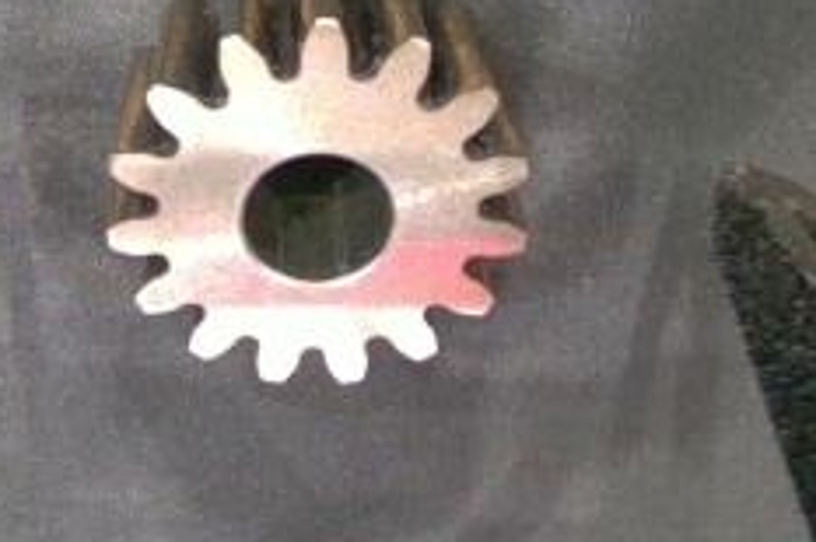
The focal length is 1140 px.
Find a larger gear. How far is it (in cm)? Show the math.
Location: (271, 113)
Edge pixels: (121, 153), (527, 170)
Span in pixels = √((527 - 121)² + (170 - 153)²) = 406 px
Physical span ≈ 4.1 cm
Distance from the camera = focal length · physical span / span in pixels = 1140 · 4.1 / 406 = 11.5 cm
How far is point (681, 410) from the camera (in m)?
0.16
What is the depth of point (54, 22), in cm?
12.9
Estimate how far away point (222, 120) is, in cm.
11.0
